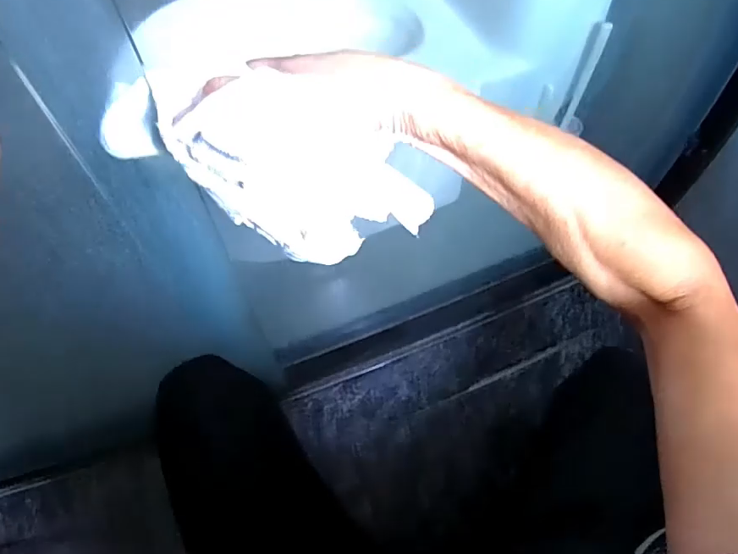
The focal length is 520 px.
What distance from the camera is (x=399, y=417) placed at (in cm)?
81.4

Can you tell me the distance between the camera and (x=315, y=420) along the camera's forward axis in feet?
2.621

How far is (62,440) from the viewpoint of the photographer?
2.136 ft

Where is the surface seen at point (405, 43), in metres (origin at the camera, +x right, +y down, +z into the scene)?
(0.073, -0.370, 0.776)

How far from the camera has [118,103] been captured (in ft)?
0.772

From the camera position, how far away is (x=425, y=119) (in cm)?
25.6

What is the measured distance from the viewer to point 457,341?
33.88 inches

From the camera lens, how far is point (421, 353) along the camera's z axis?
83.9 cm

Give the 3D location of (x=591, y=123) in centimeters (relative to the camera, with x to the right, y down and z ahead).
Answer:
(42.9, -28.8, 89.5)

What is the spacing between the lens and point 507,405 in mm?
819

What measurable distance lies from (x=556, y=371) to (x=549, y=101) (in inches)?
18.09

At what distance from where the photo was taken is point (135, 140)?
254 millimetres

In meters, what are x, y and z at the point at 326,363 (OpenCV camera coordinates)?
(-0.066, 0.134, 0.802)

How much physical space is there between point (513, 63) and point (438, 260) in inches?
13.34
